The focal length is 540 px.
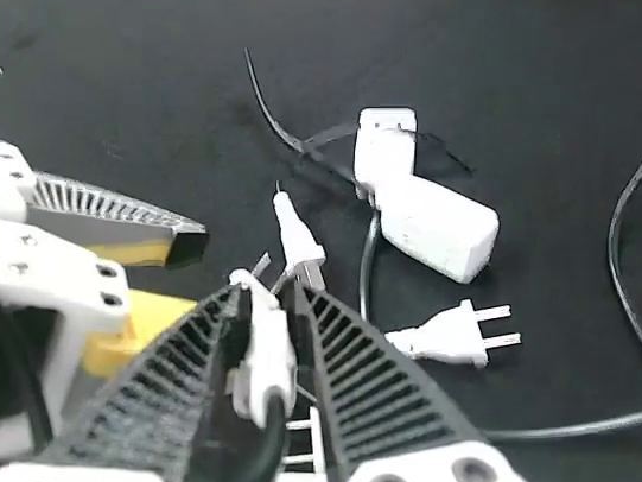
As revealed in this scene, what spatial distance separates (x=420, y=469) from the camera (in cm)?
7.8

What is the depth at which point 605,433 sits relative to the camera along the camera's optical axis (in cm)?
20.1

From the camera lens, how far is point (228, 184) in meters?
0.31

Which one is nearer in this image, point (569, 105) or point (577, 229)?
point (577, 229)

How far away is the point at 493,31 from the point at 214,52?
0.644 feet

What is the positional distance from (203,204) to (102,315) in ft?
0.61

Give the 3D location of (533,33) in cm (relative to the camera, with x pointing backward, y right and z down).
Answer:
(-35.6, 13.9, -13.6)

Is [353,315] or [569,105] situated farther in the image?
[569,105]

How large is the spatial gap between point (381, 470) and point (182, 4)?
0.45 metres

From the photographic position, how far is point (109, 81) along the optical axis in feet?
1.27

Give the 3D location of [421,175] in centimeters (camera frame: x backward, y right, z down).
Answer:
(-29.2, 5.4, -3.6)

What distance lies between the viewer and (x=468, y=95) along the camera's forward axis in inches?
12.86

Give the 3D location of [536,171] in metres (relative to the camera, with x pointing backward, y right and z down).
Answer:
(-0.283, 0.112, -0.036)

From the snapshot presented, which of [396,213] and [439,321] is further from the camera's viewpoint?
[396,213]

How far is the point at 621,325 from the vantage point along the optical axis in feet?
0.74

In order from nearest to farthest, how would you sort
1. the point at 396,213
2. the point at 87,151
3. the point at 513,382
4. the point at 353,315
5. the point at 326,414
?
the point at 326,414
the point at 353,315
the point at 513,382
the point at 396,213
the point at 87,151

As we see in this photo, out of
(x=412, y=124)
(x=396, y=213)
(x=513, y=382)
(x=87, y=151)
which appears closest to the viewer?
(x=513, y=382)

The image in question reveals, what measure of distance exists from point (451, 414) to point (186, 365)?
4.8cm

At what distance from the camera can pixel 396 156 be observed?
27.7cm

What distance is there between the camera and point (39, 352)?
117mm

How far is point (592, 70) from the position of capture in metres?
0.33

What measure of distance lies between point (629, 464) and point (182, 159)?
267 mm

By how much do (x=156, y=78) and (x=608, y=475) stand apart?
35.1 centimetres
